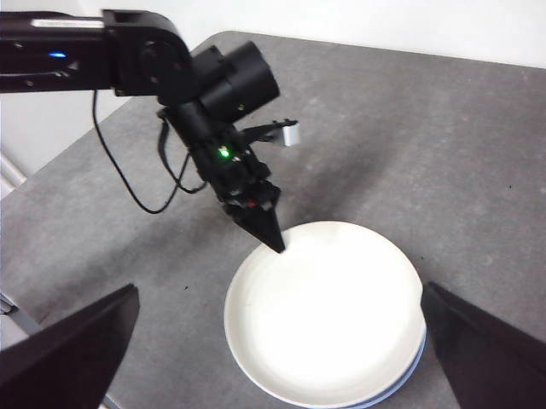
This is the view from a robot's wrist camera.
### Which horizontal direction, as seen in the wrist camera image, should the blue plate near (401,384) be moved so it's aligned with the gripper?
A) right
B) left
B

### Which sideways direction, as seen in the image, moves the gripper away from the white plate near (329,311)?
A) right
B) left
B

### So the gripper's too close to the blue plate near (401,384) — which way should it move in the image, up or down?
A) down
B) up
B

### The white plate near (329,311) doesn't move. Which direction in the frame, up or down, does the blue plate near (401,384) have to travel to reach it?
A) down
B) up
B

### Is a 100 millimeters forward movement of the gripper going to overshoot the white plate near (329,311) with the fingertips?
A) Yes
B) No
B

